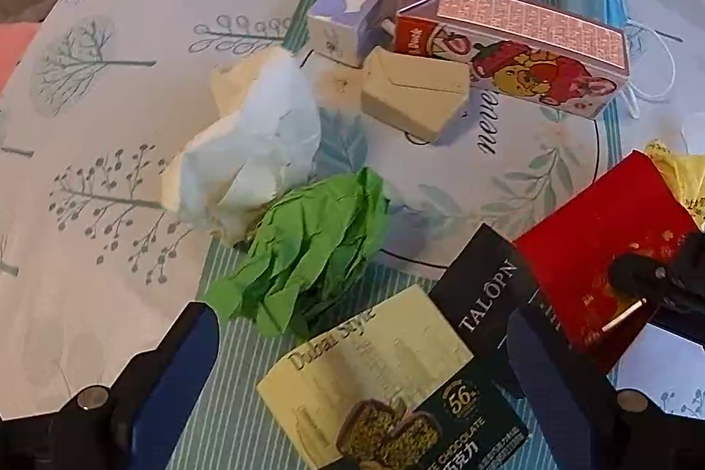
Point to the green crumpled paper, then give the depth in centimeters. [316, 247], 17.7 cm
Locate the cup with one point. Can't see any cup
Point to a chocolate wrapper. [401, 412]
